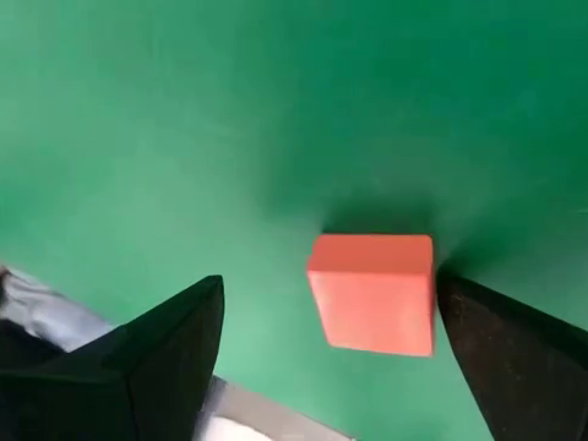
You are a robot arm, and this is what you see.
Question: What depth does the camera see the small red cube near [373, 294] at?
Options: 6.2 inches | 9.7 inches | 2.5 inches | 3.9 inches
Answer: 3.9 inches

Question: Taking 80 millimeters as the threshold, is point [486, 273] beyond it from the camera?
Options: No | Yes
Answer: Yes

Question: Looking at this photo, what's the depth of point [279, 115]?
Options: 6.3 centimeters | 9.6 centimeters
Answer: 9.6 centimeters

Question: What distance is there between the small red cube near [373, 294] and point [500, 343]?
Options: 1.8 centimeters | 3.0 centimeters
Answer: 3.0 centimeters

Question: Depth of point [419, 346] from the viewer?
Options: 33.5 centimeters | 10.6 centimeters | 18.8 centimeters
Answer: 10.6 centimeters

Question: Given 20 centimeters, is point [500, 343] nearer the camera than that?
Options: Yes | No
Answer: Yes

